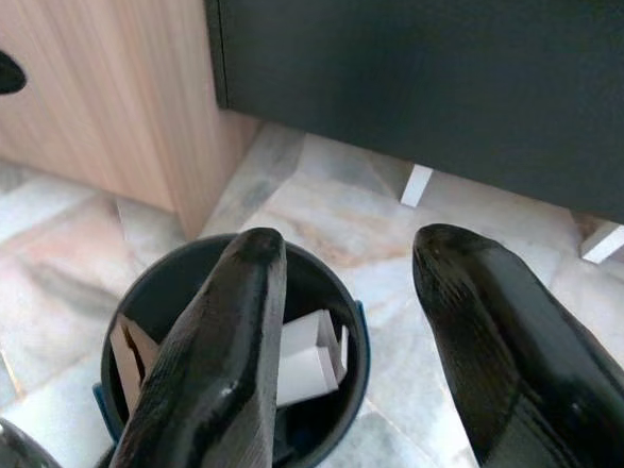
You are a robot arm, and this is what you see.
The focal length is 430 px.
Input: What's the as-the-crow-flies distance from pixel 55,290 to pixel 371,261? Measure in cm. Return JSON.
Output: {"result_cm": 59.7}
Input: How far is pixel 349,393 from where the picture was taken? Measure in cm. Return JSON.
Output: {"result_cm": 46.6}
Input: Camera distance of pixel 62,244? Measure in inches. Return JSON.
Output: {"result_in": 32.5}
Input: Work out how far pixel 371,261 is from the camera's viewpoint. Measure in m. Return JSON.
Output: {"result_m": 0.860}
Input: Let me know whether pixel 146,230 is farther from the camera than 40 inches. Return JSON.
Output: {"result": false}
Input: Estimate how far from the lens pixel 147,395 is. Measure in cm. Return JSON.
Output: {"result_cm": 5.7}
